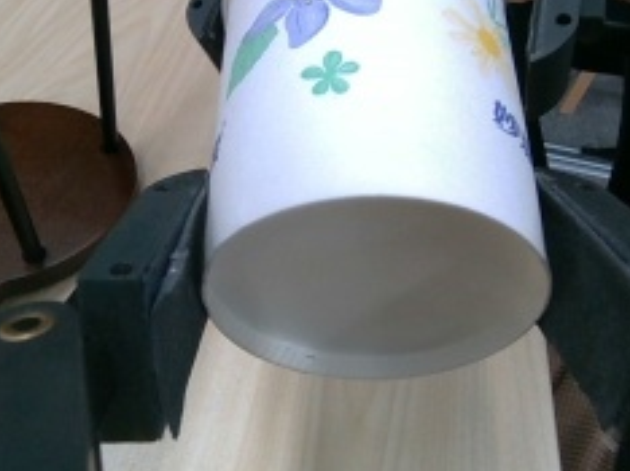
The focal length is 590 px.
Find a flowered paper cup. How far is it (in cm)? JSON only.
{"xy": [378, 278], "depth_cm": 7.6}
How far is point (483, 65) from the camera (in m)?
0.082
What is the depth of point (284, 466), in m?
0.187
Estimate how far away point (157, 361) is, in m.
0.068
